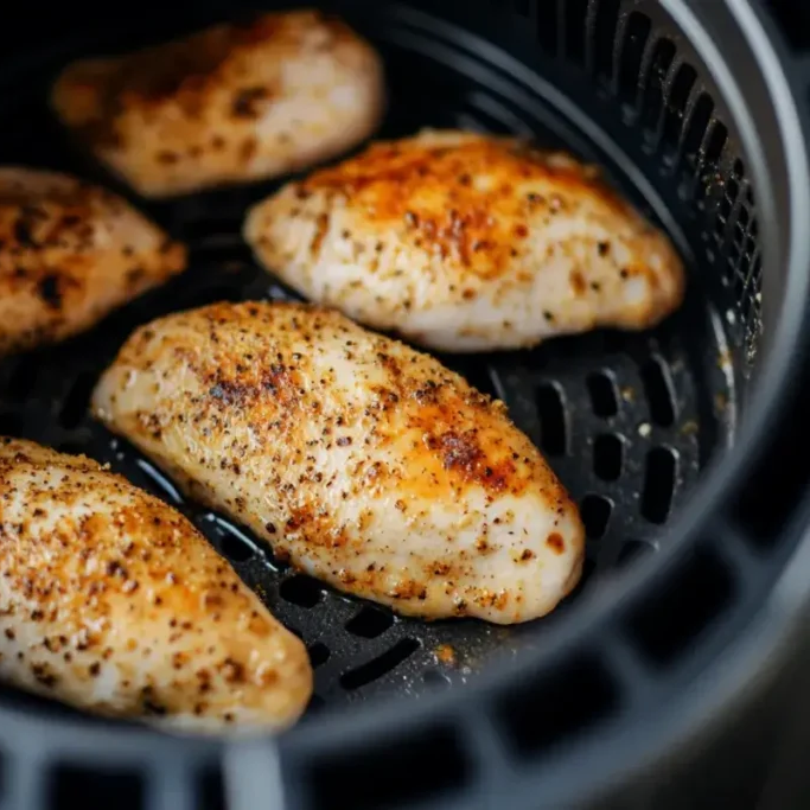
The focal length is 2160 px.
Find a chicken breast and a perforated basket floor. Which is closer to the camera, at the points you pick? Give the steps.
Chicken breast: pixel (351, 459), depth ≈ 45.6 cm
Perforated basket floor: pixel (43, 399), depth ≈ 50.2 cm
Comparison: 45.6 < 50.2
Answer: chicken breast
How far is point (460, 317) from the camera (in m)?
0.489
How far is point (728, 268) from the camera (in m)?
0.495
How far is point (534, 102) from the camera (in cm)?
53.9
